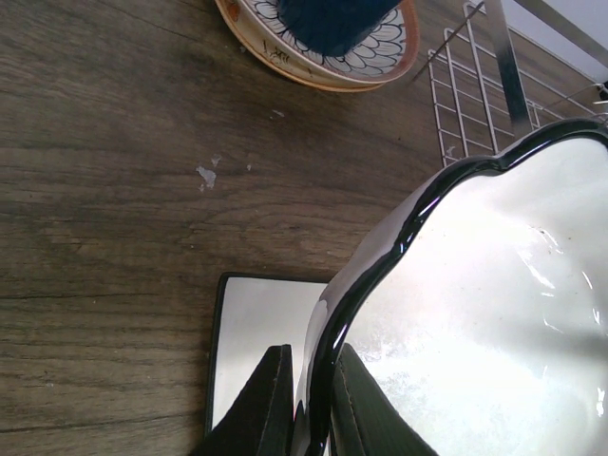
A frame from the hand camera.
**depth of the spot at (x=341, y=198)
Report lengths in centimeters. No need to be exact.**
31cm

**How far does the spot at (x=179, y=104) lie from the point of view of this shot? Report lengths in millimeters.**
255mm

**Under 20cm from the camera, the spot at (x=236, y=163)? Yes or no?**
No

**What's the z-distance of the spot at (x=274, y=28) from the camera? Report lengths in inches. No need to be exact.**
12in

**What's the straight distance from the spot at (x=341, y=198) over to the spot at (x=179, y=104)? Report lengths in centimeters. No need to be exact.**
14cm

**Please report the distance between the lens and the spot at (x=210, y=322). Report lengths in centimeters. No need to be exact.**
22cm

